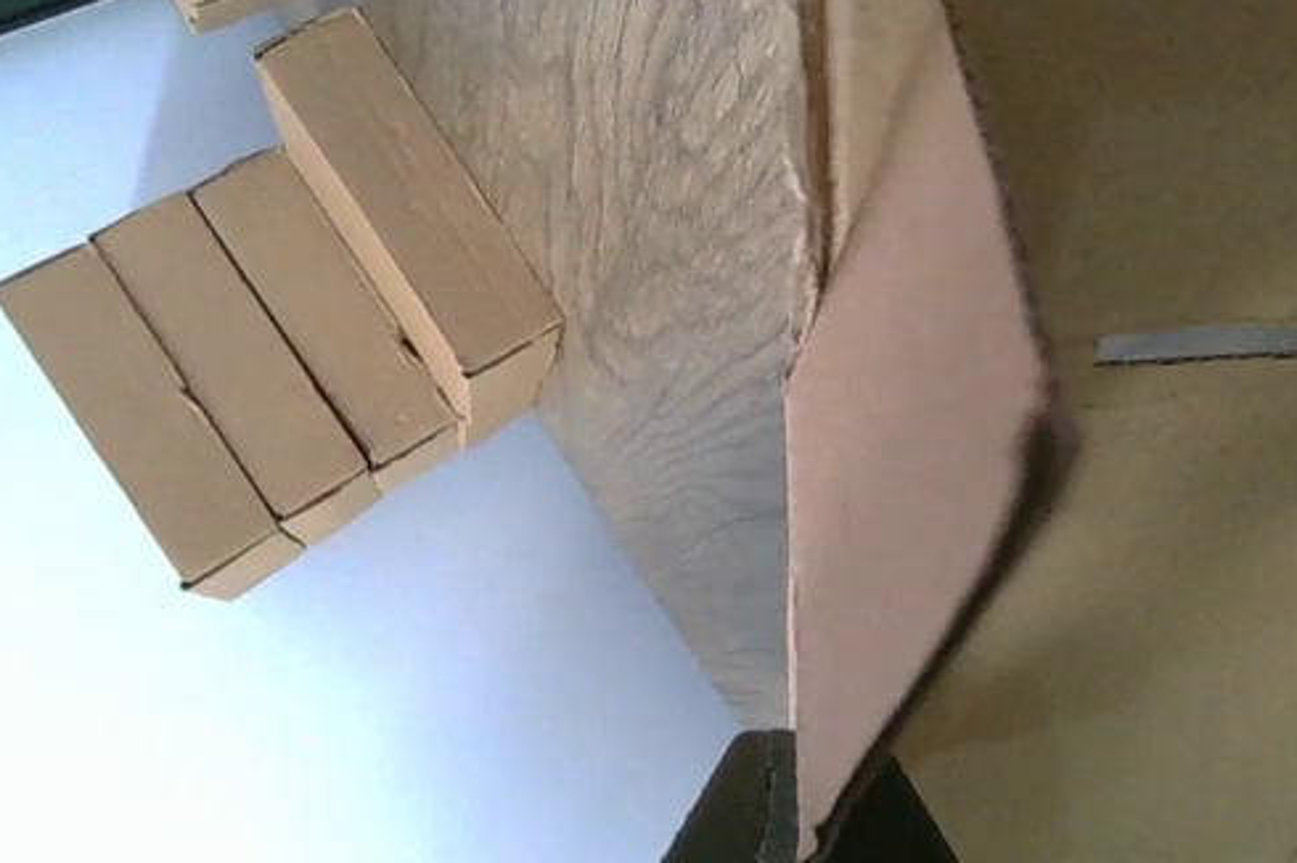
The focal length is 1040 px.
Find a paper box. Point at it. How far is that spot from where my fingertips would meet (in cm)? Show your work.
Where the fingertips would meet: at (808, 791), depth ≈ 9.5 cm
Paper box: at (70, 311), depth ≈ 51.8 cm
Ahead = object depth − fingertip depth = 51.8 − 9.5 = 42.3 cm
Right of the fingertips ≈ -36.7 cm
Down from the fingertips ≈ -8.9 cm
Straight-line distance = √(ahead² + right² + down²) = √(42.3² + (-36.7)² + (-8.9)²) = 56.7 cm
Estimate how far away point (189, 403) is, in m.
0.524
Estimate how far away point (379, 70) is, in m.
0.481
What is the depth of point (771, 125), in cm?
23.8
